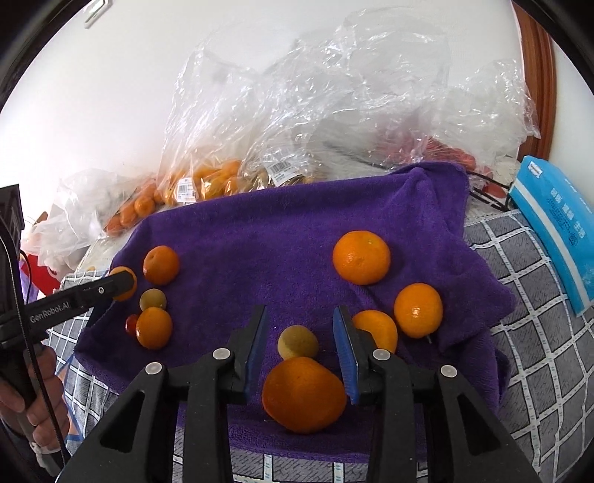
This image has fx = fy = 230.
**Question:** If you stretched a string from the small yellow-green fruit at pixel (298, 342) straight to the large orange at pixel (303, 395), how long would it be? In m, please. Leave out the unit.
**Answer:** 0.038

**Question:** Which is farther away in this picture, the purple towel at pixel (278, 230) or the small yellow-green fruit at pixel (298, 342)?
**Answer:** purple towel

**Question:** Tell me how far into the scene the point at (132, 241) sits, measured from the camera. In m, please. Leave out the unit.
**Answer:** 0.223

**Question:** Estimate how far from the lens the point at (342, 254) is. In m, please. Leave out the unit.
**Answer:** 0.152

